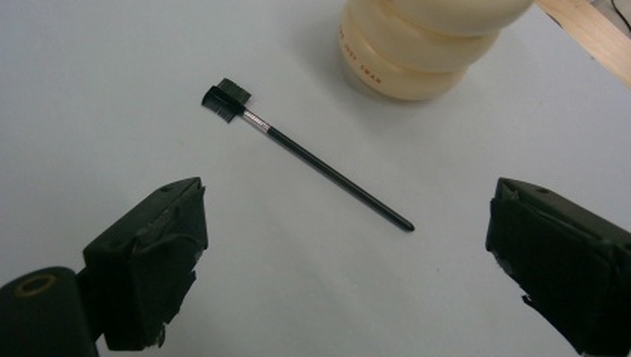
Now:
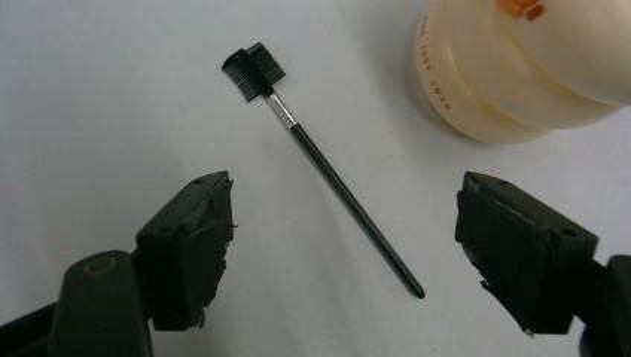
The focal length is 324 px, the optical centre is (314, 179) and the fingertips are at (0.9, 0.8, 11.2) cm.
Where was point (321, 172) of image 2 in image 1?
[300, 158]
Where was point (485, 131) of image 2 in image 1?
[416, 91]
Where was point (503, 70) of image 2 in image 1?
[402, 38]
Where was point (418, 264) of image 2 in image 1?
[401, 206]
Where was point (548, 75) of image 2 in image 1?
[434, 31]
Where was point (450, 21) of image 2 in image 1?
[356, 20]
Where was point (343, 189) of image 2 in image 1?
[322, 165]
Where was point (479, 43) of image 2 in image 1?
[379, 26]
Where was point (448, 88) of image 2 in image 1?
[374, 67]
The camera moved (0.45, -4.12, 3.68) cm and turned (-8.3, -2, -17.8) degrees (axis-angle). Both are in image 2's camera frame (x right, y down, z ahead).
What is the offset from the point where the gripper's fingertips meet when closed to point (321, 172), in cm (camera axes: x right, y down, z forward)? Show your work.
Match in image 1: (300, 158)
Lens distortion: small
Without the rotation = (300, 158) rotated by (8.3, 2, 17.8) degrees = (326, 109)
Disparity in y = 109 − 172 = -63 px
Pixels from centre = 109 − 179 = -70 px
Depth = (focal length × move down − pixels from centre × move ahead) ÷ disparity = (324 × (-4.12) − (-70) × 3.68) ÷ (-63) = (-1334.88 − (-257.6)) ÷ (-63) = -1077.28 ÷ (-63) = 17.1 cm
Right of the camera = (x − centre x) × depth ÷ focal length = (321 − 314) × 17.1 ÷ 324 = 0.4 cm
Down from the camera = (y − centre y) × depth ÷ focal length = (172 − 179) × 17.1 ÷ 324 = -0.4 cm
Offset = (right, down, depth) − fingertips = (0.4, -0.4, 17.1) − (0.9, 0.8, 11.2) = (-0.5, -1.2, 5.9) cm
Between the fingers? no
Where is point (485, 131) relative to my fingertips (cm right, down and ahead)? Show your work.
Match in image 1: (416, 91)
Lens distortion: small
Without the rotation = (416, 91) rotated by (8.3, 2, 17.8) degrees = (464, 78)
Disparity in y = 78 − 131 = -53 px
Pixels from centre = 78 − 179 = -101 px
Depth = (focal length × move down − pixels from centre × move ahead) ÷ disparity = (324 × (-4.12) − (-101) × 3.68) ÷ (-53) = (-1334.88 − (-371.68)) ÷ (-53) = -963.2 ÷ (-53) = 18.2 cm
Right of the camera = (x − centre x) × depth ÷ focal length = (485 − 314) × 18.2 ÷ 324 = 9.6 cm
Down from the camera = (y − centre y) × depth ÷ focal length = (131 − 179) × 18.2 ÷ 324 = -2.7 cm
Offset = (right, down, depth) − fingertips = (9.6, -2.7, 18.2) − (0.9, 0.8, 11.2) = (8.7, -3.5, 7.0) cm
Between the fingers? no
